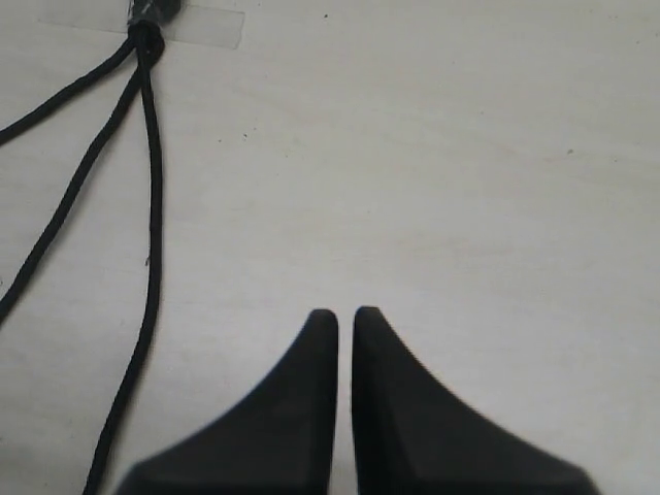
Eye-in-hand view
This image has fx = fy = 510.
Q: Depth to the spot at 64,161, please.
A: 318 millimeters.
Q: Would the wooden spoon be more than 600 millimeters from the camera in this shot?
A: I don't see a wooden spoon.
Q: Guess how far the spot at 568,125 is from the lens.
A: 323 millimeters.
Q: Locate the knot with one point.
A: 146,31
